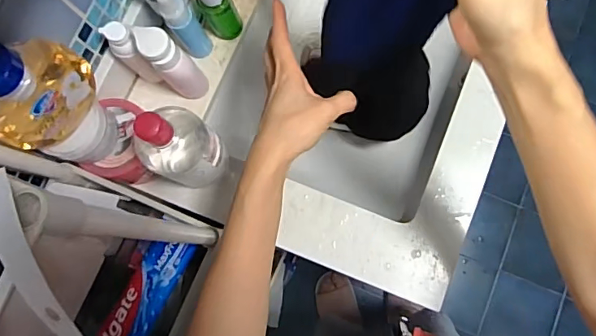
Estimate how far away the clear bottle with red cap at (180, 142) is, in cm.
49.3
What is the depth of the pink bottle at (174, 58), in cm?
53.9
